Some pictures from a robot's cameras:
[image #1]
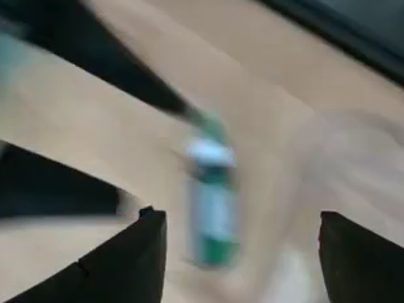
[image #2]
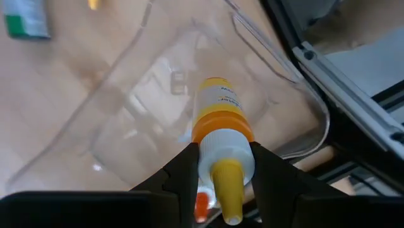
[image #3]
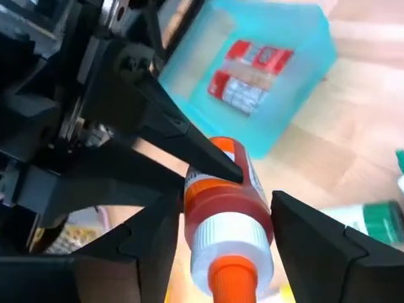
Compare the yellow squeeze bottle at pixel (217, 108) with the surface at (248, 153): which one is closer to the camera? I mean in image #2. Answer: the surface at (248, 153)
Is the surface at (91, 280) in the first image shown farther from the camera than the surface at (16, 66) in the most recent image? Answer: nope
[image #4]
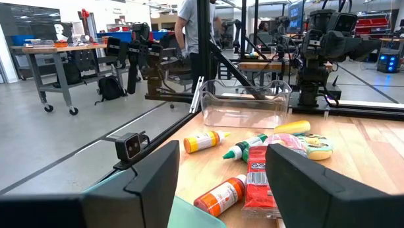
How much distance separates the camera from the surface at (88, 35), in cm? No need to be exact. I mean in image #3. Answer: 11 cm
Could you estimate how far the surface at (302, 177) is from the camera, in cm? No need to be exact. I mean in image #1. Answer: 33 cm
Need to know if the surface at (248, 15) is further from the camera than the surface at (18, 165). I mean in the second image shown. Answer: nope
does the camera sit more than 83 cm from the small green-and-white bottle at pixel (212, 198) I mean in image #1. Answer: nope
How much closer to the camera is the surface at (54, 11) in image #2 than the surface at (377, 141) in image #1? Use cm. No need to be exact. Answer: 8 cm
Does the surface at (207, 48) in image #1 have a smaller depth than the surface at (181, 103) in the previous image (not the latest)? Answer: yep
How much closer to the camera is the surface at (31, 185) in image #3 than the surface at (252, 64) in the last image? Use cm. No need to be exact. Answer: 189 cm
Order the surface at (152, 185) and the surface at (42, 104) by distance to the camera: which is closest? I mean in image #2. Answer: the surface at (152, 185)
